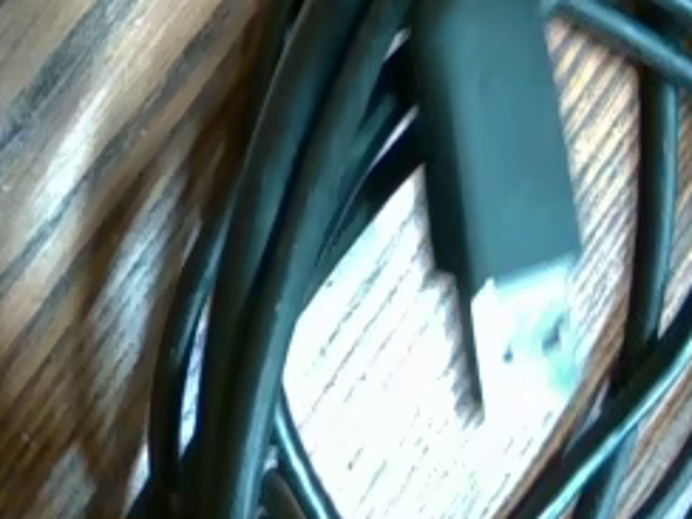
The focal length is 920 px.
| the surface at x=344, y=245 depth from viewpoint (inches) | 4 |
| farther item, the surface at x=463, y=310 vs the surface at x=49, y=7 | surface at x=463, y=310 |
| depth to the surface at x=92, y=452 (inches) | 4 |
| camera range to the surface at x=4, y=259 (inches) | 4 |
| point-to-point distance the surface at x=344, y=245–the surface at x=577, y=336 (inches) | 2 |
